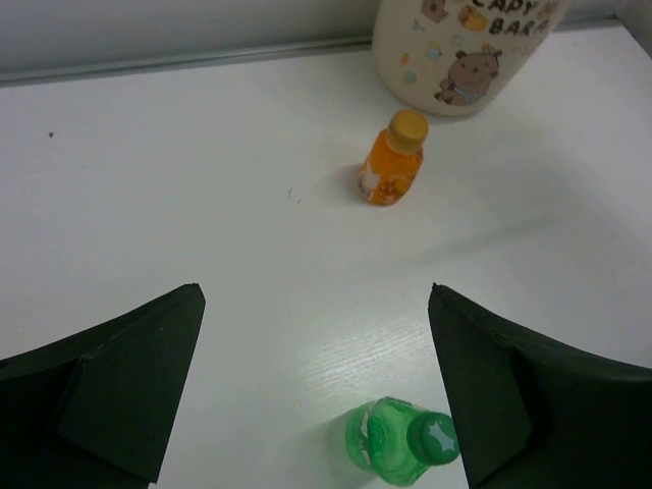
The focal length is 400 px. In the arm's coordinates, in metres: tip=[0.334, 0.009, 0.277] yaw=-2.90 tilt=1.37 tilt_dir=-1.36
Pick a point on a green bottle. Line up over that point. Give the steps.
Green bottle: at (397, 438)
Spot straight below the gripper: (283, 397)
Error right in the image ≈ 0.074 m
Error up in the image ≈ -0.042 m
Image right, in the arm's axes = (cos(yaw), sin(yaw)) = (cos(-2.90), sin(-2.90)) = (-0.971, -0.239)
Image up, in the arm's axes = (-sin(yaw), cos(yaw)) = (0.239, -0.971)
Move = error right × image right + error up × image up = 0.074 × (-0.971, -0.239) + (-0.042) × (0.239, -0.971) = (-0.082, 0.023) m
Target = tip + move = (0.334, 0.009) + (-0.082, 0.023) = (0.252, 0.032) m
Length of the move = √((-0.082)² + 0.023²) = 0.085 m
Lined up before the move (within 0.02 m)? 0.085 ≥ 0.02, so no
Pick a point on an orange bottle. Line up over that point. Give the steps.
Orange bottle: at (392, 163)
Spot straight below the gripper: (283, 397)
Error right in the image ≈ 0.104 m
Error up in the image ≈ 0.227 m
Image right, in the arm's axes = (cos(yaw), sin(yaw)) = (cos(-2.90), sin(-2.90)) = (-0.971, -0.239)
Image up, in the arm's axes = (-sin(yaw), cos(yaw)) = (0.239, -0.971)
Move = error right × image right + error up × image up = 0.104 × (-0.971, -0.239) + 0.227 × (0.239, -0.971) = (-0.047, -0.245) m
Target = tip + move = (0.334, 0.009) + (-0.047, -0.245) = (0.287, -0.236) m
Length of the move = √((-0.047)² + (-0.245)²) = 0.249 m
Lined up before the move (within 0.02 m)? 0.249 ≥ 0.02, so no
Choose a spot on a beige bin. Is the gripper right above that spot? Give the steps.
Beige bin: at (446, 55)
Spot straight below the gripper: (283, 397)
Error right in the image ≈ 0.178 m
Error up in the image ≈ 0.378 m
Image right, in the arm's axes = (cos(yaw), sin(yaw)) = (cos(-2.90), sin(-2.90)) = (-0.971, -0.239)
Image up, in the arm's axes = (-sin(yaw), cos(yaw)) = (0.239, -0.971)
Move = error right × image right + error up × image up = 0.178 × (-0.971, -0.239) + 0.378 × (0.239, -0.971) = (-0.082, -0.410) m
Target = tip + move = (0.334, 0.009) + (-0.082, -0.410) = (0.252, -0.401) m
Length of the move = √((-0.082)² + (-0.410)²) = 0.418 m
Lined up (within 0.02 m)? 0.418 ≥ 0.02, so no
